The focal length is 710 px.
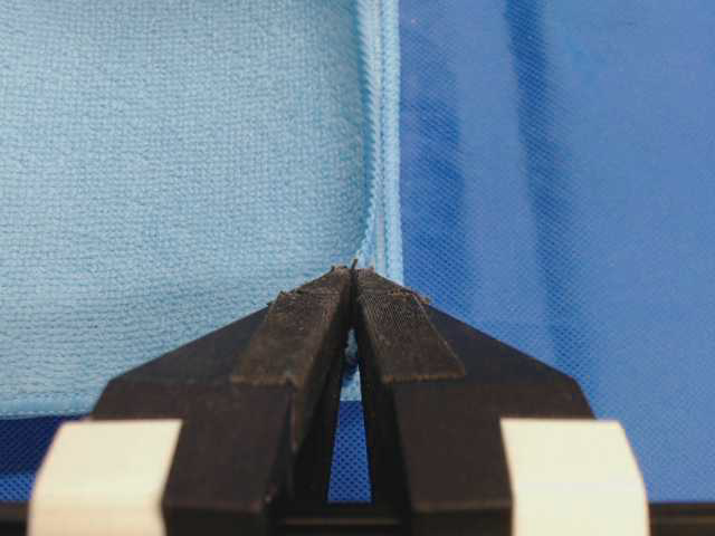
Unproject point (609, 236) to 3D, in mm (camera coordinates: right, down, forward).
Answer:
(76, -8, 203)

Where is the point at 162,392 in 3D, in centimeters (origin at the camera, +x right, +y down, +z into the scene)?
(-2.3, 1.6, 9.0)

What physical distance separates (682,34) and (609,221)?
0.216 feet

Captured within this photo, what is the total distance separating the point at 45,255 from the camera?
0.19 m

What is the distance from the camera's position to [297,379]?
0.10 meters

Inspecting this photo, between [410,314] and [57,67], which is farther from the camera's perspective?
[57,67]

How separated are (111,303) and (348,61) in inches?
3.61

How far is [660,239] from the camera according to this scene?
0.667ft

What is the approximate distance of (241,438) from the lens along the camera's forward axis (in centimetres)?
7.8

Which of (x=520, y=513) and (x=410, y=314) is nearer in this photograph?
(x=520, y=513)

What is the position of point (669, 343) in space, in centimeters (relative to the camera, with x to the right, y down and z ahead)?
(9.0, 2.2, 19.7)

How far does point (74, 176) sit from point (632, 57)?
6.55 inches

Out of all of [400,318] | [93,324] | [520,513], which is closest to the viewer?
[520,513]

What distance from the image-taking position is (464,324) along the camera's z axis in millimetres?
118

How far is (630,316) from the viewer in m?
0.20

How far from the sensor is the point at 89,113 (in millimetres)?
196

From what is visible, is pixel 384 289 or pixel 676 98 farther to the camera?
pixel 676 98

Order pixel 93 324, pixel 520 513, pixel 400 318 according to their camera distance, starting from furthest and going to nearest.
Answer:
pixel 93 324 > pixel 400 318 > pixel 520 513

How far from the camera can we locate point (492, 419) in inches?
3.29

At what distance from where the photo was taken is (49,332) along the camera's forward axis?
18.1cm

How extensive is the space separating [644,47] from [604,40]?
0.01m

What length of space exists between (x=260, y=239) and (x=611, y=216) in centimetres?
10.0

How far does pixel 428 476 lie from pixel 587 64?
6.82 inches
